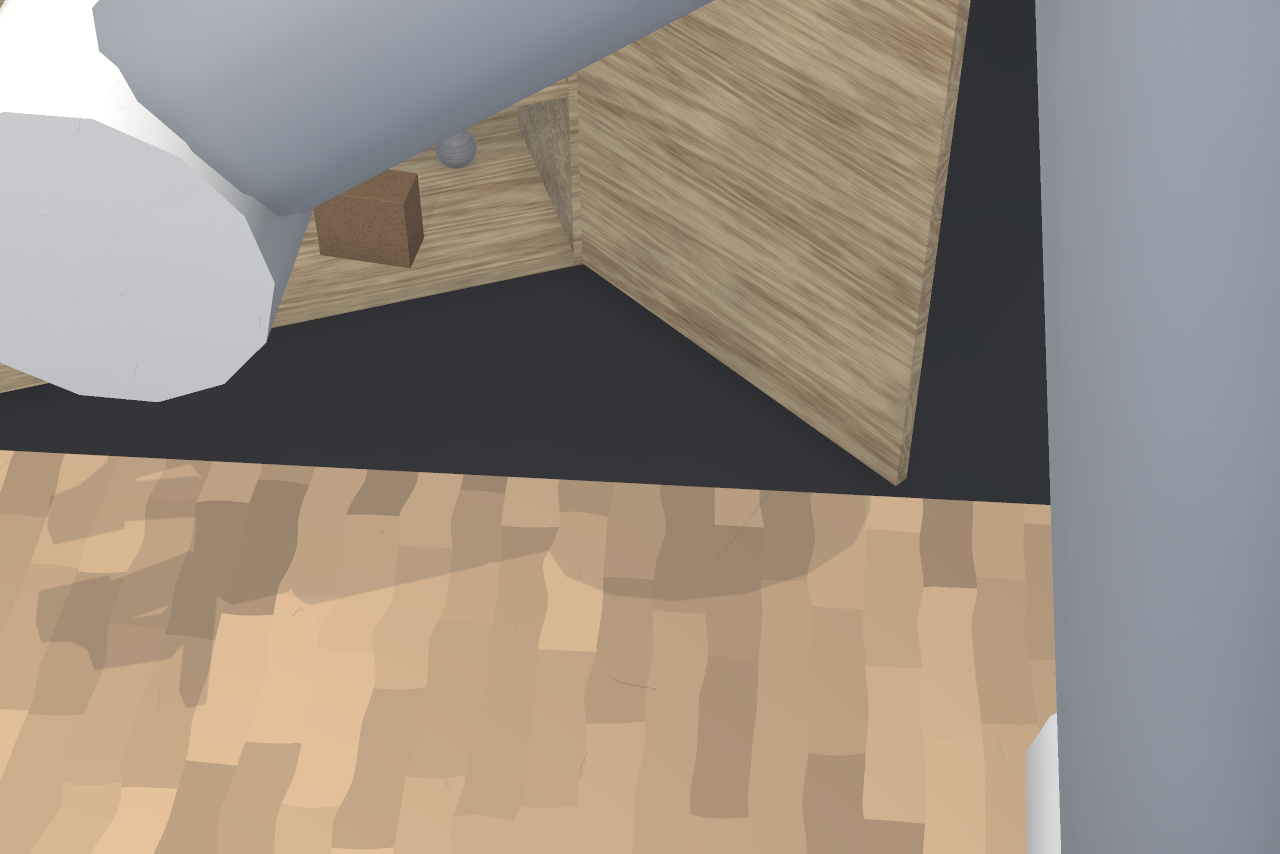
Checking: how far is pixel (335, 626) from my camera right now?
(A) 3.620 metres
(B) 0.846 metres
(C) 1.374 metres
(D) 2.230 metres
B
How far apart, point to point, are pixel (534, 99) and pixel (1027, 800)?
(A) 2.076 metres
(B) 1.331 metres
B
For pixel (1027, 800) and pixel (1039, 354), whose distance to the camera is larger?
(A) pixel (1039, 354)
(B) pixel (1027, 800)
A
